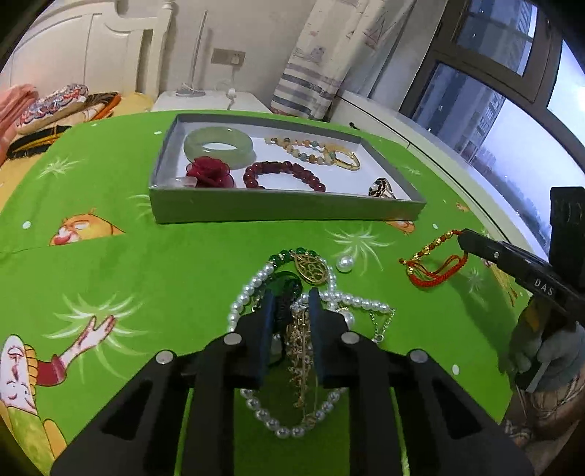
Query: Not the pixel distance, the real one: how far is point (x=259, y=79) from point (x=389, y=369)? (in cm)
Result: 137.9cm
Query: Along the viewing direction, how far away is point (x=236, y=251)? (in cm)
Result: 15.7cm
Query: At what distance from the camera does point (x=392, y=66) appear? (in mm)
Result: 716mm
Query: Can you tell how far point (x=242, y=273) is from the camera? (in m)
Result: 0.147m
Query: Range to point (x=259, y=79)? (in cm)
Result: 103.1cm
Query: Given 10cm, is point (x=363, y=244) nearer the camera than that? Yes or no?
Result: no
